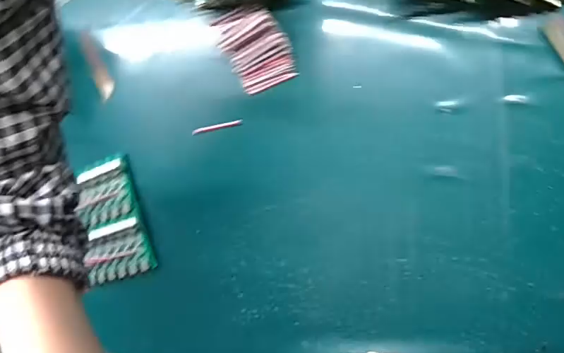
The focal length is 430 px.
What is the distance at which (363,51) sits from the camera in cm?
38.6

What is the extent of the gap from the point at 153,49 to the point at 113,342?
0.329 metres

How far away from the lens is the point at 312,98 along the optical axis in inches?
15.81

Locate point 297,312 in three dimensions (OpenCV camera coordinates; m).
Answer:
(0.013, 0.134, 0.413)

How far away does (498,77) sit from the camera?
360 millimetres

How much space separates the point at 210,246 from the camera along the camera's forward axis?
1.413 ft

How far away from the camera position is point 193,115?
0.429 metres

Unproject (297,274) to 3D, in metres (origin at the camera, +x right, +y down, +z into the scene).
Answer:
(0.013, 0.095, 0.414)

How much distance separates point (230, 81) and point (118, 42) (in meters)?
0.150

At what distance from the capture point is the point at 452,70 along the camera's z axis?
0.370 metres

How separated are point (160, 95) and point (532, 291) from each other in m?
0.423

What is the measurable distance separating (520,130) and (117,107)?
1.360 ft

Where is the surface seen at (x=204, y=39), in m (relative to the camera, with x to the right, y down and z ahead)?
(-0.082, -0.137, 0.422)

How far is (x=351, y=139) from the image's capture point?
39.6cm

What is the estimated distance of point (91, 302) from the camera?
1.498ft

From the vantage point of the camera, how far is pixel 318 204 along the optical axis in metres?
0.408

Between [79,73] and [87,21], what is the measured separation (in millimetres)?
63
